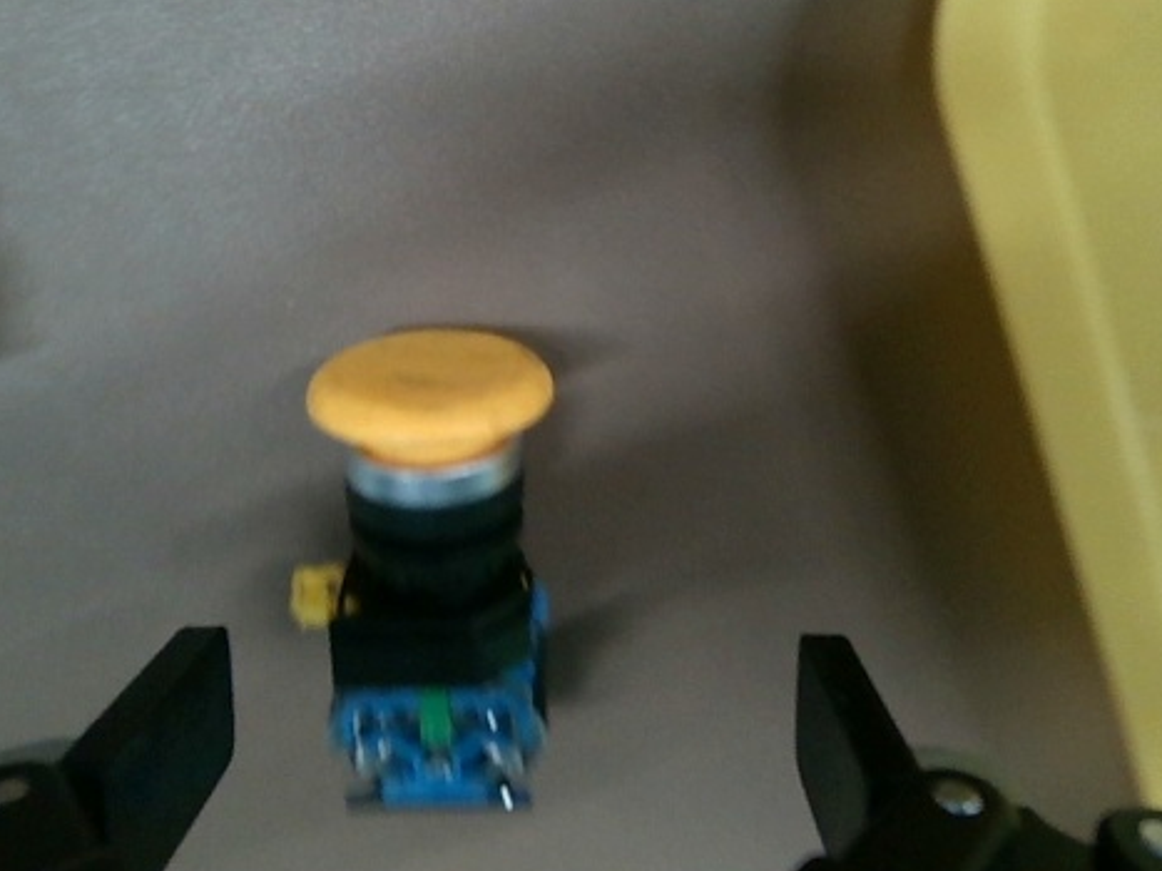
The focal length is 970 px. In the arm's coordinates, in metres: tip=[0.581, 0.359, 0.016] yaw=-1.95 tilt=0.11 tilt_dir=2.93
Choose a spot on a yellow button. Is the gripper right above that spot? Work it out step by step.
Yellow button: at (429, 563)
Going straight down, the gripper lands at: (525, 655)
Offset right in the picture ≈ -0.014 m
Offset up in the picture ≈ 0.021 m
Picture right, in the arm's axes = (cos(yaw), sin(yaw)) = (cos(-1.95), sin(-1.95)) = (-0.370, -0.929)
Picture up, in the arm's axes = (-sin(yaw), cos(yaw)) = (0.929, -0.370)
Move = offset right * picture right + offset up * picture up = -0.014 * (-0.370, -0.929) + 0.021 * (0.929, -0.370) = (0.025, 0.005) m
Goal = tip + move = (0.581, 0.359) + (0.025, 0.005) = (0.606, 0.364) m
Length of the move = sqrt(0.025^2 + 0.005^2) = 0.025 m
Lined up (within 0.02 m)? 0.025 >= 0.02, so no
